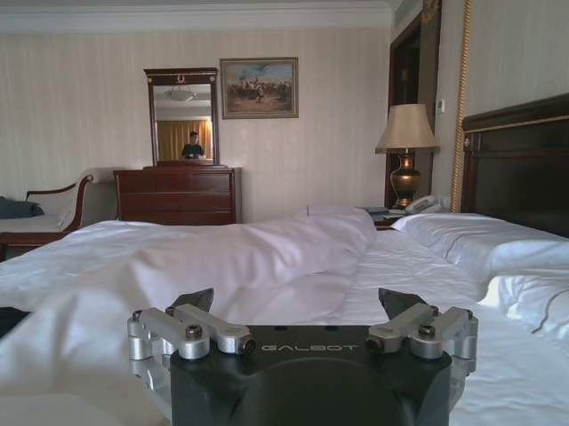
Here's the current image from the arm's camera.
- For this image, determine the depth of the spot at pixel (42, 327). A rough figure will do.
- 29 cm
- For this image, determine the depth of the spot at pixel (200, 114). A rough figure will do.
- 361 cm
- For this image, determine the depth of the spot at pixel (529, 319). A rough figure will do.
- 80 cm
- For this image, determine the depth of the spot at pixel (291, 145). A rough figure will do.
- 369 cm
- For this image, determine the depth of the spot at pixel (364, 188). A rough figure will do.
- 374 cm
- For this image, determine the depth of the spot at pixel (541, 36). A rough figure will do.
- 144 cm
